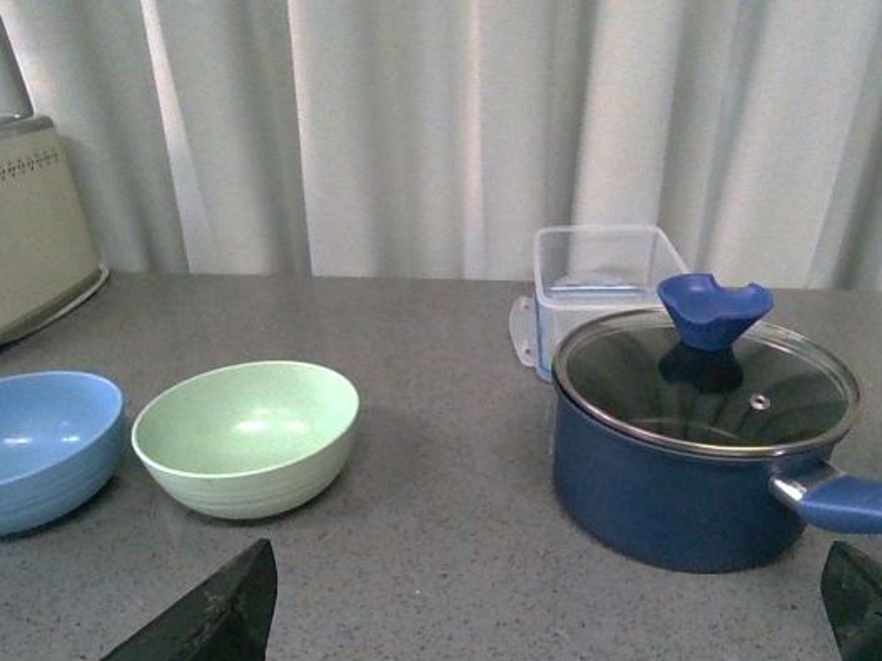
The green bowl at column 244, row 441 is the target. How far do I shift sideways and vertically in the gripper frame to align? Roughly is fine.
left by 7 in, down by 7 in
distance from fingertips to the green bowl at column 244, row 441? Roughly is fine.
around 16 in
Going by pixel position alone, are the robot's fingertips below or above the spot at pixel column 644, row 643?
above
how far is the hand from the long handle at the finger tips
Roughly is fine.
around 10 in
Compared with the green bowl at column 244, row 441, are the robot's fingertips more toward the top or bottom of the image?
bottom
